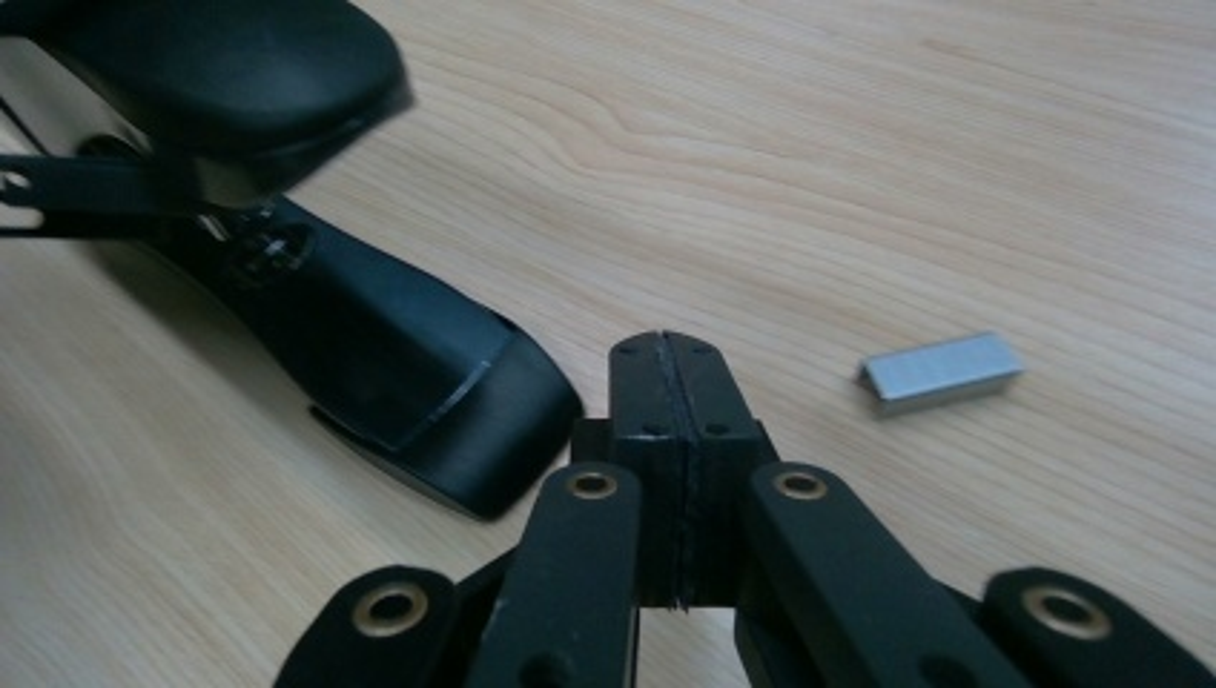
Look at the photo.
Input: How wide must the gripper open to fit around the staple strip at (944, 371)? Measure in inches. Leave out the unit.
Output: 0.5
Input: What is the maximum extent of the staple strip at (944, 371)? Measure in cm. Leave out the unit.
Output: 3.7
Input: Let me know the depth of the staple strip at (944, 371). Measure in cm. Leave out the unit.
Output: 15.0
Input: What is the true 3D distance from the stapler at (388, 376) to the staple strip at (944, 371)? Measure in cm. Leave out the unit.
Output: 13.8
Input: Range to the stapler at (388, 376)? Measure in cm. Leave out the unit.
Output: 15.9
